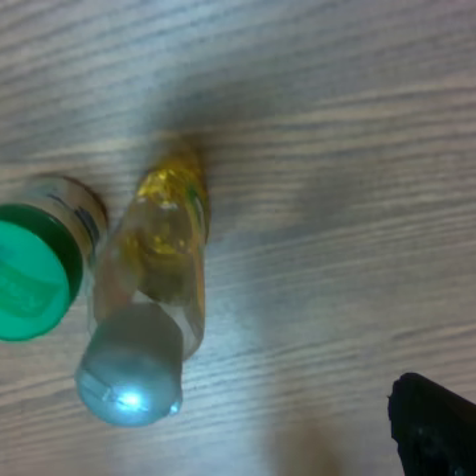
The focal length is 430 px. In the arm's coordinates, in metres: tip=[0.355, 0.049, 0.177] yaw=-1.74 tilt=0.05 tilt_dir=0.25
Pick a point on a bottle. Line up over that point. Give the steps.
Bottle: pixel (147, 296)
Spot straight below the gripper: (192, 232)
Gap right in the image ≈ -0.014 m
Gap up in the image ≈ -0.002 m
Image right, in the arm's axes = (cos(yaw), sin(yaw)) = (cos(-1.74), sin(-1.74)) = (-0.168, -0.986)
Image up, in the arm's axes = (-sin(yaw), cos(yaw)) = (0.986, -0.168)
Move = gap right × image right + gap up × image up = -0.014 × (-0.168, -0.986) + (-0.002) × (0.986, -0.168) = (0.000, 0.014) m
New position = tip + move = (0.355, 0.049) + (0.000, 0.014) = (0.355, 0.063) m
Length of the move = √(0.000² + 0.014²) = 0.014 m
Lined up to begin with (within 0.02 m)? 0.014 < 0.02, so yes
